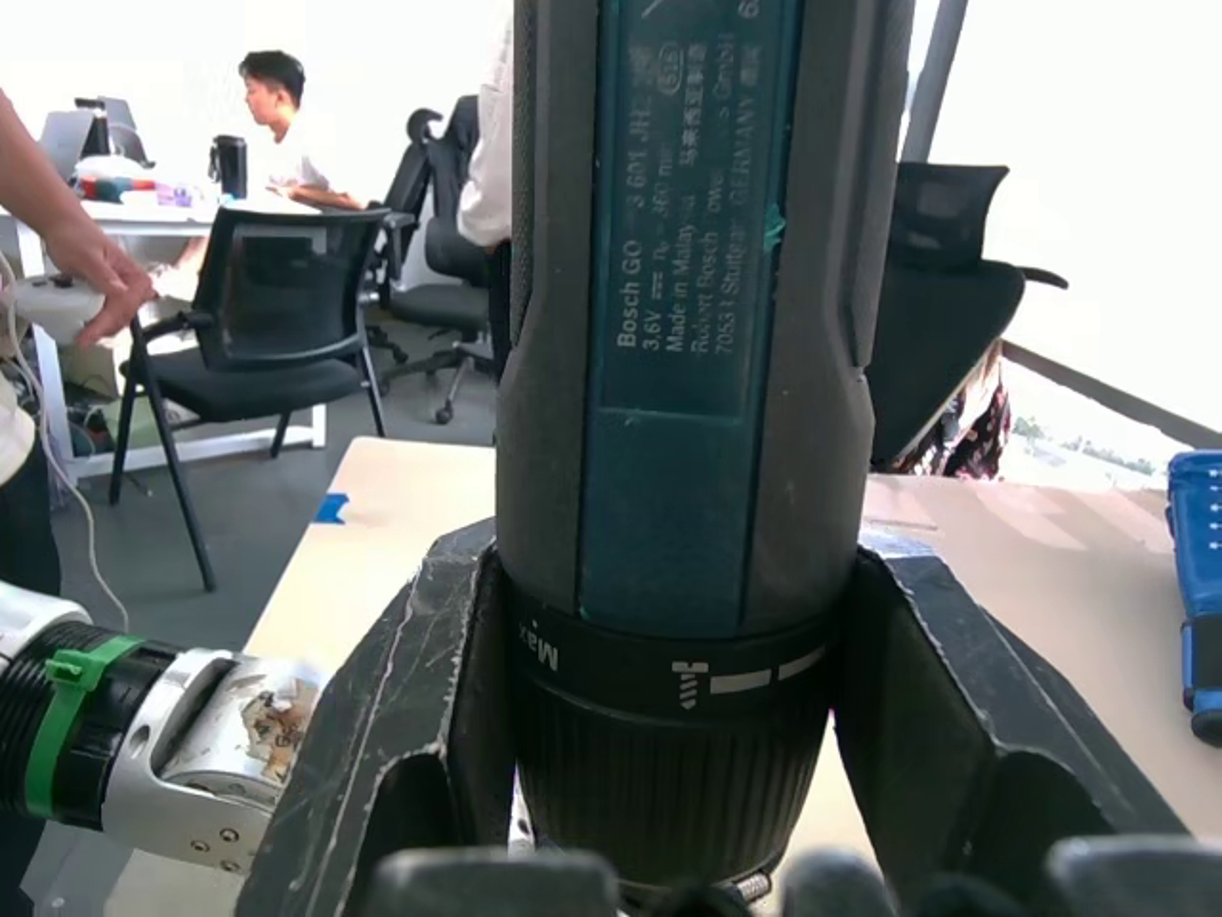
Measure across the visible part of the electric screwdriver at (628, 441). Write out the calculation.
Actual span ≈ 3.5 cm
Edge pixels: (499, 436), (868, 452)
Apparent span = √((868 − 499)² + (452 − 436)²) = 369 px
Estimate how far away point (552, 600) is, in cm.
7.1
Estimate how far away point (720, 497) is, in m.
0.065
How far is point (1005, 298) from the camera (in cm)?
108.4
